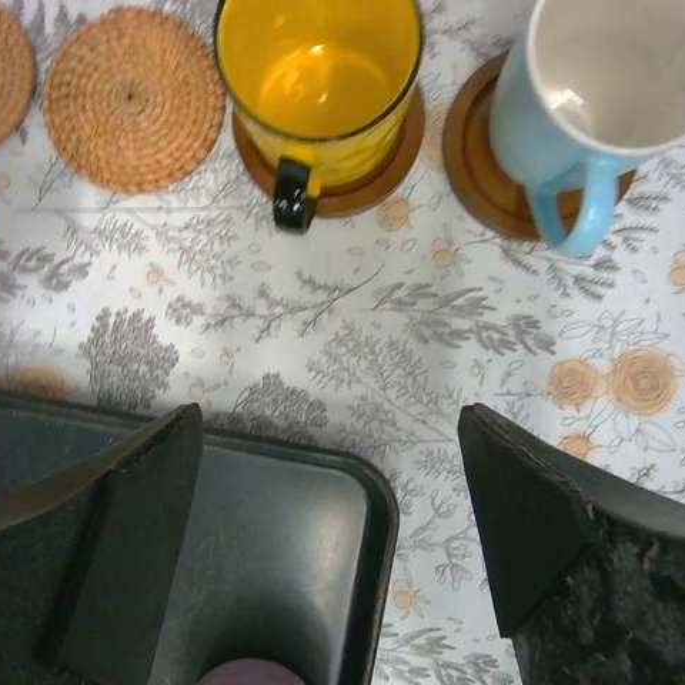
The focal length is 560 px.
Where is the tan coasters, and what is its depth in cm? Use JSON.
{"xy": [137, 97], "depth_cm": 32.1}
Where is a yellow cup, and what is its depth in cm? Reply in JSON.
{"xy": [320, 63], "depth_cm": 30.8}
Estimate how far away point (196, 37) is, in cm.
31.9
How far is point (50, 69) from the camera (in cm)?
32.2
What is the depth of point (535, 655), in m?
0.098
